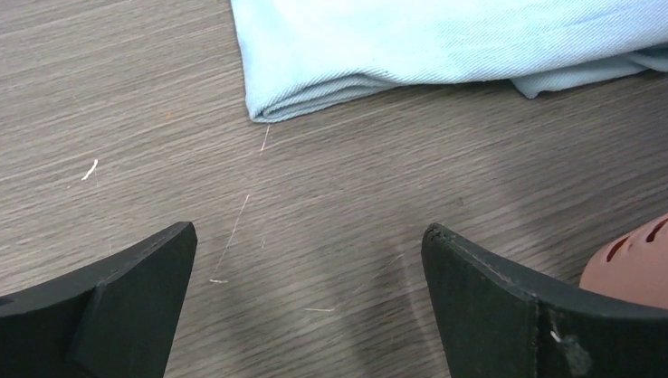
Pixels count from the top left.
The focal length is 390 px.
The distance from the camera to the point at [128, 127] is 20.1 cm.
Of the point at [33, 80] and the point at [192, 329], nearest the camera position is the point at [192, 329].
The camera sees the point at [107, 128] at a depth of 20.0 cm.
